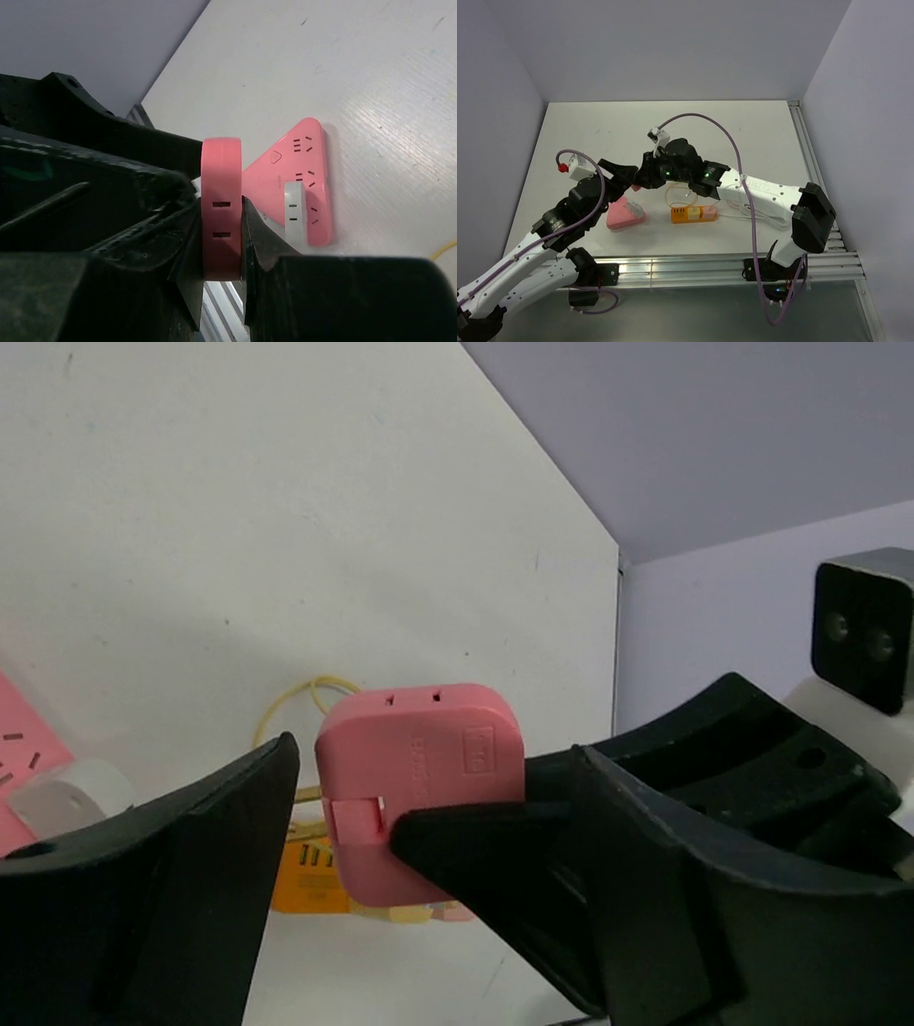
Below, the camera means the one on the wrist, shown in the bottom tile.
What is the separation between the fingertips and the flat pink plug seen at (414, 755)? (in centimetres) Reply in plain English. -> From the fingertips, the distance to the flat pink plug seen at (414, 755) comes to 0.6 cm.
